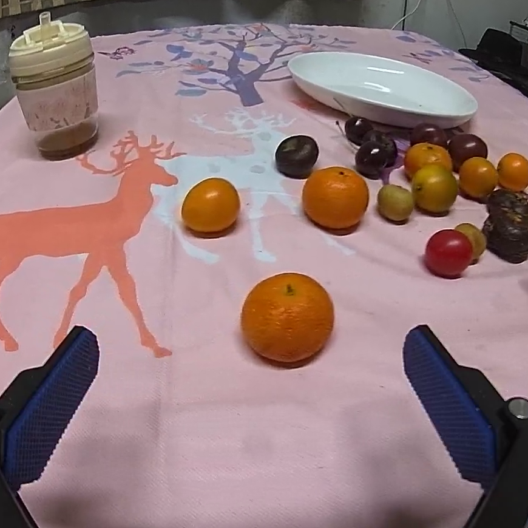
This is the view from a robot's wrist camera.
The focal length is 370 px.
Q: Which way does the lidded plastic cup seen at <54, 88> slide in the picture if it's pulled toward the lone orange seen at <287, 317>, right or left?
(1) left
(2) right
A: (2) right
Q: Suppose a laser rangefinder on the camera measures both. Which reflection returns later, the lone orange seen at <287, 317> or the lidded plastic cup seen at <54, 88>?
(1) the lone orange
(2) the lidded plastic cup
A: (2) the lidded plastic cup
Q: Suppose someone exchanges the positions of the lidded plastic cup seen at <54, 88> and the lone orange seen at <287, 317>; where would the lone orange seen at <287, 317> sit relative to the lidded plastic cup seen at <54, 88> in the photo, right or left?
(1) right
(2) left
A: (2) left
